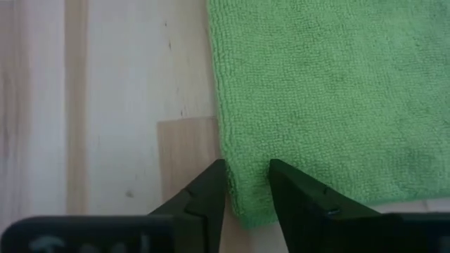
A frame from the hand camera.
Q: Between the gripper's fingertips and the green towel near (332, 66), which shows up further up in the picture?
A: The green towel near (332, 66)
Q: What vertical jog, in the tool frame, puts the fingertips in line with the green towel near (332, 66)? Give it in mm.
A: Up by 43 millimeters
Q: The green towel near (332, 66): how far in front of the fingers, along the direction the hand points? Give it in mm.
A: 36 millimeters
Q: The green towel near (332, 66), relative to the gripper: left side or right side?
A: Right
